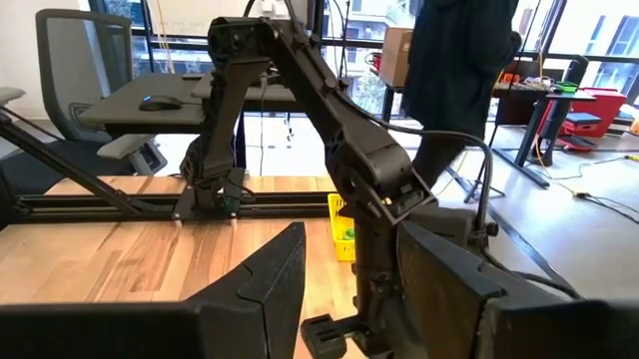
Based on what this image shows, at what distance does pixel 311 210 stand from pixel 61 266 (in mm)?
442

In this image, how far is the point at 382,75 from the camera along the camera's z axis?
2421mm

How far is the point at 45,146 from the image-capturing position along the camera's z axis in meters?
0.550

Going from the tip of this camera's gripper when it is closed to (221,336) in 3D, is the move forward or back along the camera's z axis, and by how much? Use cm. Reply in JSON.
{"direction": "back", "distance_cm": 6.8}

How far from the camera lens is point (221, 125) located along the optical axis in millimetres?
526

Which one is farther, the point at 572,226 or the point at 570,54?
the point at 570,54

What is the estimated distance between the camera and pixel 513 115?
130.05 inches

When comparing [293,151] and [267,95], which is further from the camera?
[293,151]

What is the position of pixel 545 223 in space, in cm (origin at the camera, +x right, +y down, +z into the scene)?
(154.5, 31.4, 225.1)

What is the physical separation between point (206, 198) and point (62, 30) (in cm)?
135.4

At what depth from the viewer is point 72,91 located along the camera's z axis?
1458 mm

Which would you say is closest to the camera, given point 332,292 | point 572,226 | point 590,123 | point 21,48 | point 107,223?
point 332,292

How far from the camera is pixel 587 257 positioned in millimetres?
1952

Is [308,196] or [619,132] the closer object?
[308,196]

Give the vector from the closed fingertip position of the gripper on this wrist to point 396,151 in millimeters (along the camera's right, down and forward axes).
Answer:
(62, -47, 220)

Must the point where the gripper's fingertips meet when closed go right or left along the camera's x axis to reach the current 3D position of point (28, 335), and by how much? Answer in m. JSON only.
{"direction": "left", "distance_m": 0.043}

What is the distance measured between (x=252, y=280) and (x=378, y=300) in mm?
291

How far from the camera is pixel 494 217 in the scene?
90.00 inches

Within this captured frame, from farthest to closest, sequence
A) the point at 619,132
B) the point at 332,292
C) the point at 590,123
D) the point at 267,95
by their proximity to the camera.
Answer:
the point at 619,132
the point at 590,123
the point at 267,95
the point at 332,292

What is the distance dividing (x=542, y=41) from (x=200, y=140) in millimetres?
4383

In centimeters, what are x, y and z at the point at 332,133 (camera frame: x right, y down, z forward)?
(0.7, -4.7, 32.8)

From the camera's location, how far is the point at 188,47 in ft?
9.273

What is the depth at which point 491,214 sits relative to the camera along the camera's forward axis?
231.0 cm

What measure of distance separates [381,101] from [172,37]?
6.906ft

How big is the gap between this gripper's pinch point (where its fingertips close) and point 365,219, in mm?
211

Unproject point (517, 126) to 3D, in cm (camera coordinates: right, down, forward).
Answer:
(226.7, -62.9, 379.1)

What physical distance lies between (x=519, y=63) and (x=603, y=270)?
1578 millimetres
